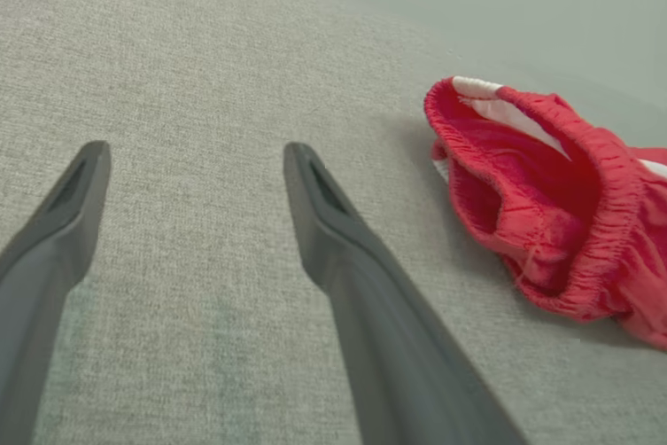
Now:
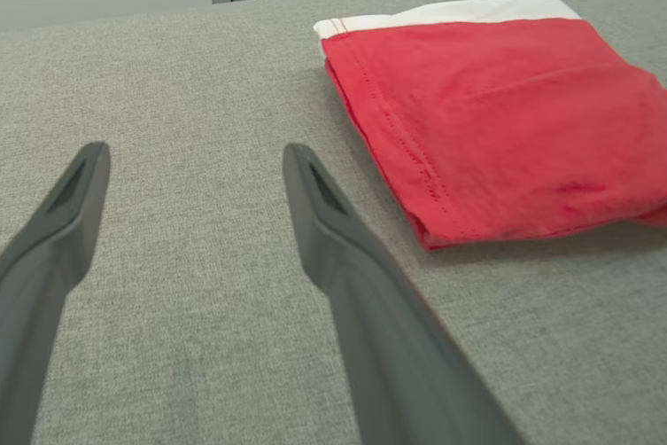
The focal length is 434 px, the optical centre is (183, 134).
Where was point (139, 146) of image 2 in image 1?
[182, 106]
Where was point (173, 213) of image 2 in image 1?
[211, 201]
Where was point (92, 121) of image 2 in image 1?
[131, 54]
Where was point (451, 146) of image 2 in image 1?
[529, 239]
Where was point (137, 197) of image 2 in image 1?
[174, 167]
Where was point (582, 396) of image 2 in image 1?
out of view
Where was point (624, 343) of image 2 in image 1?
out of view
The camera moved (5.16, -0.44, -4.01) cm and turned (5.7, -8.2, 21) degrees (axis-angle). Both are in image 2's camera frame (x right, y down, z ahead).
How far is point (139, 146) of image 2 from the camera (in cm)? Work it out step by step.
Same point in image 1: (182, 106)
Lens distortion: small
Without the rotation = (182, 106) rotated by (-5.7, 8.2, -21) degrees = (241, 139)
Shift in x = 241 - 139 = 102 px
Pixels from centre = 241 - 183 = 58 px
Depth = (focal length · move right - pixels from centre · move ahead) / shift = (434 · 5.16 - 58 · (-4.01)) / 102 = (2239.44 - (-232.58)) / 102 = 2472.02 / 102 = 24.2 cm
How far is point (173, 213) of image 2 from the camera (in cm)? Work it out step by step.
Same point in image 1: (211, 201)
Lens distortion: small
Without the rotation = (211, 201) rotated by (-5.7, 8.2, -21) degrees = (306, 220)
Shift in x = 306 - 173 = 133 px
Pixels from centre = 306 - 183 = 123 px
Depth = (focal length · move right - pixels from centre · move ahead) / shift = (434 · 5.16 - 123 · (-4.01)) / 133 = (2239.44 - (-493.23)) / 133 = 2732.67 / 133 = 20.5 cm
